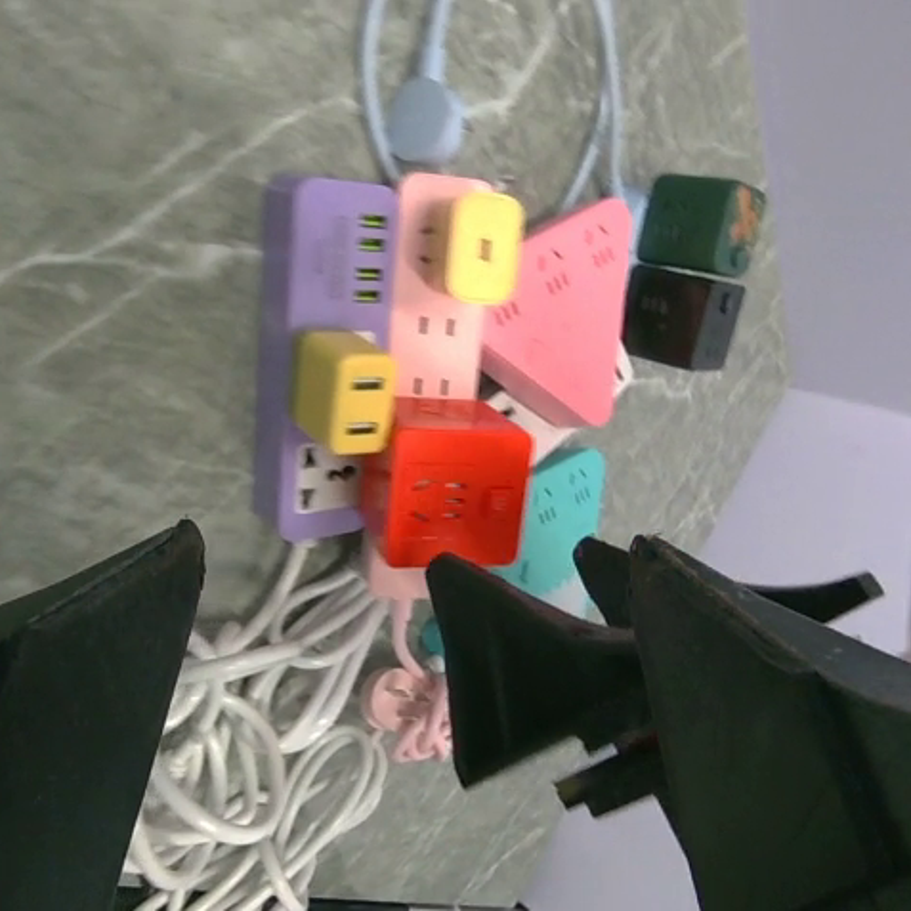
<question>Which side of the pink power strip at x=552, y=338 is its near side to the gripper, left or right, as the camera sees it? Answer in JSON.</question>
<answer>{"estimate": "left"}</answer>
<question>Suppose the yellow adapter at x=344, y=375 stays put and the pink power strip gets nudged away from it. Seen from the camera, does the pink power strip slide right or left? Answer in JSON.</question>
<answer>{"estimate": "right"}</answer>
